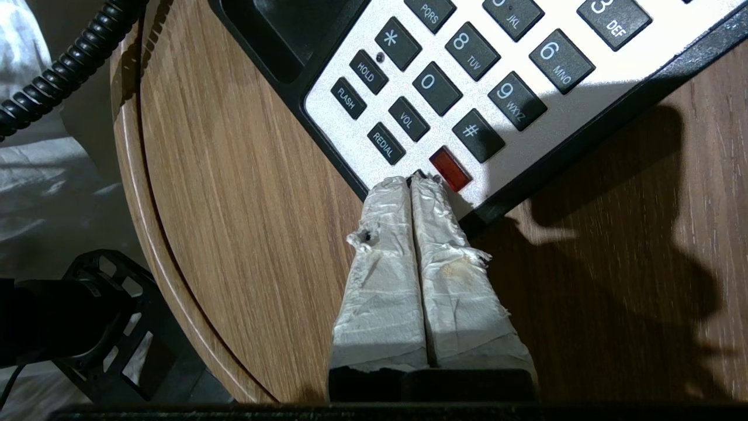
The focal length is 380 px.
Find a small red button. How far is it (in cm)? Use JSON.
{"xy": [450, 168], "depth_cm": 11.9}
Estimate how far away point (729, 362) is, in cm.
12.7
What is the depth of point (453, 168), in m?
0.118
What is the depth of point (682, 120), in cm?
11.9
